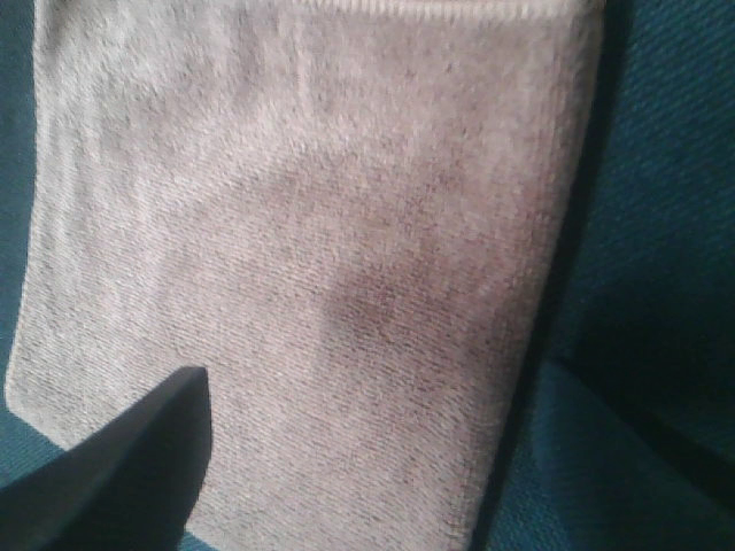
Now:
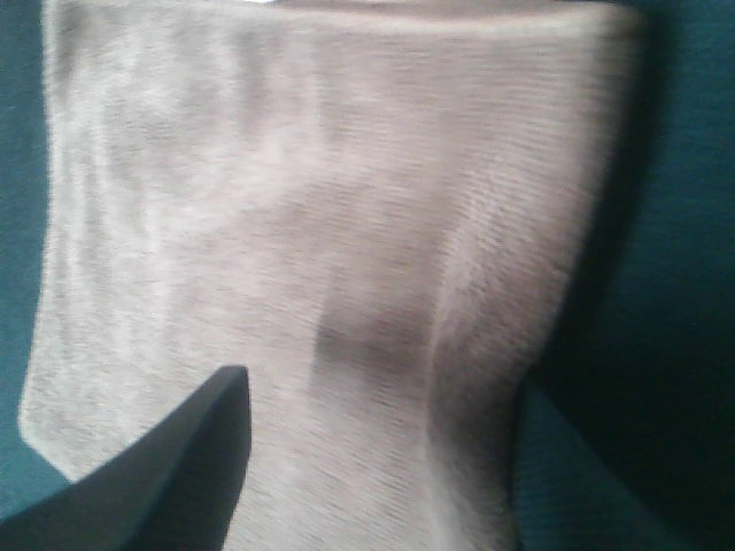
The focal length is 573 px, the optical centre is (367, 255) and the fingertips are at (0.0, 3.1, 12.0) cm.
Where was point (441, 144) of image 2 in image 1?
[428, 114]
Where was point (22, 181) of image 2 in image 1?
[2, 156]
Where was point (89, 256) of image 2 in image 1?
[77, 227]
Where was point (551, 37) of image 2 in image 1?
[529, 17]
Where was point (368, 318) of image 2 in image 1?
[359, 277]
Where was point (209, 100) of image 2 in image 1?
[202, 74]
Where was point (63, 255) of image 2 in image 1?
[50, 227]
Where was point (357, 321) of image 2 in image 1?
[346, 279]
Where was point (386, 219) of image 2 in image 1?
[373, 184]
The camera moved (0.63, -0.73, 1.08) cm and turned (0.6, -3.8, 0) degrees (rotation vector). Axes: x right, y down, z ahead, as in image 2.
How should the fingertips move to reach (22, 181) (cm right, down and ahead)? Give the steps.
Match in image 1: (2, 156)
Lens distortion: small
Corrected for the turn = (2, 156) rotated by (-0.6, 3.8, 0) degrees = (54, 166)
Shift in x = 54 - 22 = 32 px
Pixels from centre = 54 - 367 = -313 px
Depth = (focal length * move right - pixels from centre * move ahead) / shift = (573 * 0.63 - (-313) * 1.08) / 32 = (360.99 - (-338.04)) / 32 = 699.03 / 32 = 21.8 cm
Right of the camera = (x - centre x) * depth / focal length = (22 - 367) * 21.8 / 573 = -13.1 cm
Down from the camera = (y - centre y) * depth / focal length = (181 - 255) * 21.8 / 573 = -2.8 cm
Offset = (right, down, depth) - fingertips = (-13.1, -2.8, 21.8) - (0.0, 3.1, 12.0) = (-13.1, -5.9, 9.8) cm
Would the fingertips close on that exact spot? no
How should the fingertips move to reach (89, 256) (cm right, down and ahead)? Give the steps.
Match in image 1: (77, 227)
Lens distortion: small
Corrected for the turn = (77, 227) rotated by (-0.6, 3.8, 0) degrees = (123, 234)
Shift in x = 123 - 89 = 34 px
Pixels from centre = 123 - 367 = -244 px
Depth = (focal length * move right - pixels from centre * move ahead) / shift = (573 * 0.63 - (-244) * 1.08) / 34 = (360.99 - (-263.52)) / 34 = 624.51 / 34 = 18.4 cm
Right of the camera = (x - centre x) * depth / focal length = (89 - 367) * 18.4 / 573 = -8.9 cm
Down from the camera = (y - centre y) * depth / focal length = (256 - 255) * 18.4 / 573 = 0.0 cm
Offset = (right, down, depth) - fingertips = (-8.9, 0.0, 18.4) - (0.0, 3.1, 12.0) = (-8.9, -3.1, 6.4) cm
Would the fingertips close on that exact spot? no
